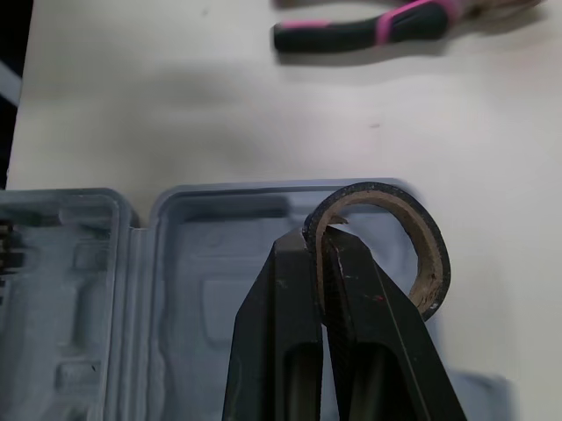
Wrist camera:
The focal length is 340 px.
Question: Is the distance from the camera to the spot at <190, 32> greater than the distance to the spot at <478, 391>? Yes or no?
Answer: yes

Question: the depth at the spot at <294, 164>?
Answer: about 17.5 cm

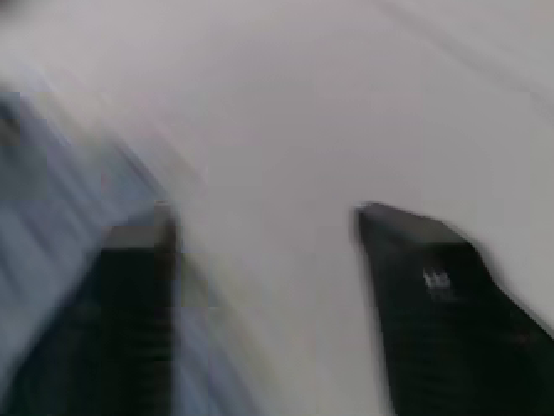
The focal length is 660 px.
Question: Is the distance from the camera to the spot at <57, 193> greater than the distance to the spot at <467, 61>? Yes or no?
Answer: no

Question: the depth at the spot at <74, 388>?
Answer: about 6.2 cm

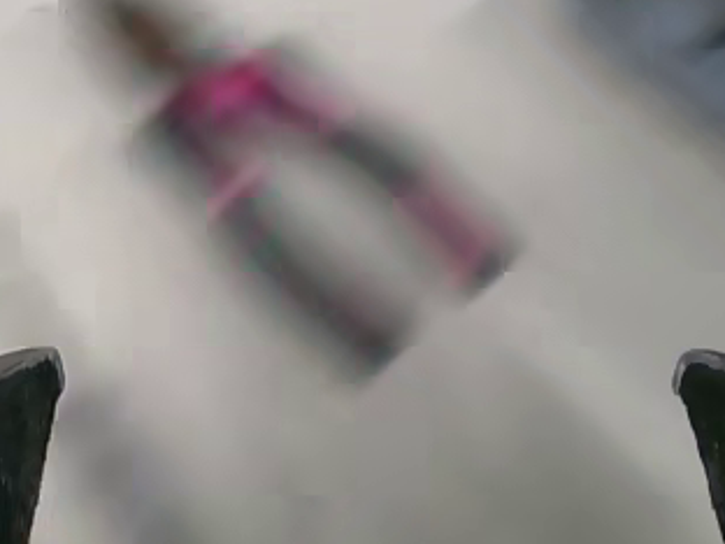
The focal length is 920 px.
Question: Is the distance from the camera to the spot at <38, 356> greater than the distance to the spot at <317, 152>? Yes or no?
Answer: no

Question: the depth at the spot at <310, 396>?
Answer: about 21.5 cm

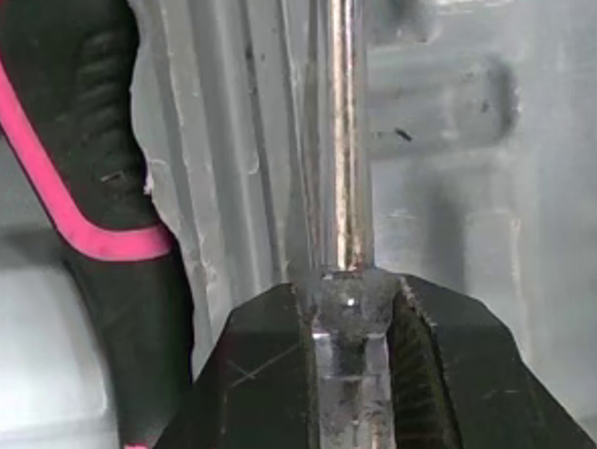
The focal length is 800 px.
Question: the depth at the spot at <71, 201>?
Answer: about 10.5 cm

